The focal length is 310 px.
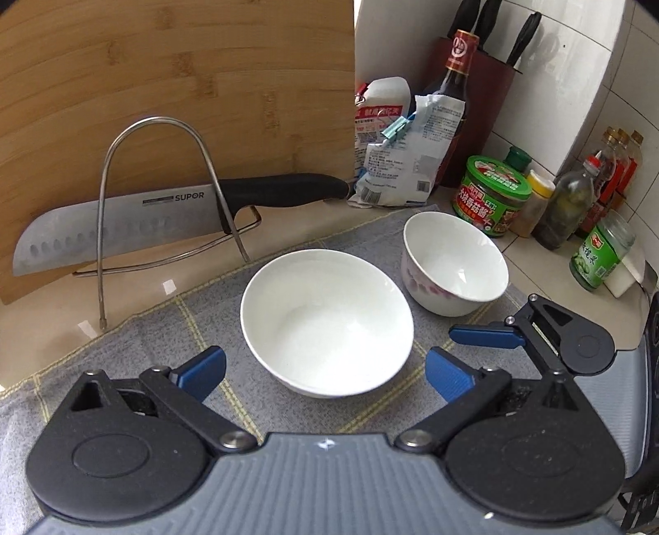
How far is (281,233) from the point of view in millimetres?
315

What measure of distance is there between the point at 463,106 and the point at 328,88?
0.611ft

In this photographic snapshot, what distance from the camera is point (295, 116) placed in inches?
9.59

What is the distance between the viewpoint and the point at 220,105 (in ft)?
0.651

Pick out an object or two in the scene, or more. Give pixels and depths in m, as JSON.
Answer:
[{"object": "grey cloth", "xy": [124, 362], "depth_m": 0.193}]

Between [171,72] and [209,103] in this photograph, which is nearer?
[171,72]

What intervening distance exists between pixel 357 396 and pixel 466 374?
133 mm

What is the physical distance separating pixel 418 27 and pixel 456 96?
13.2 cm

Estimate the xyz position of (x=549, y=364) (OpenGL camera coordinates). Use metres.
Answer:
(0.139, -0.055, -0.148)

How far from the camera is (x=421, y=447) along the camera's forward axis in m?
0.057

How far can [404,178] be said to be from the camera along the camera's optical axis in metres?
0.351

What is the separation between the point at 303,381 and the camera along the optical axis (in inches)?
8.24

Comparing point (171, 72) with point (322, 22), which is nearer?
point (171, 72)

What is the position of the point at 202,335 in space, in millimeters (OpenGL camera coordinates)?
(-97, -47, -225)

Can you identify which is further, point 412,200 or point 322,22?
point 412,200

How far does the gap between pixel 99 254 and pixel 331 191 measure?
0.684ft

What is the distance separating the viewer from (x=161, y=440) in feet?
0.174

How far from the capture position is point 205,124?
0.199 meters
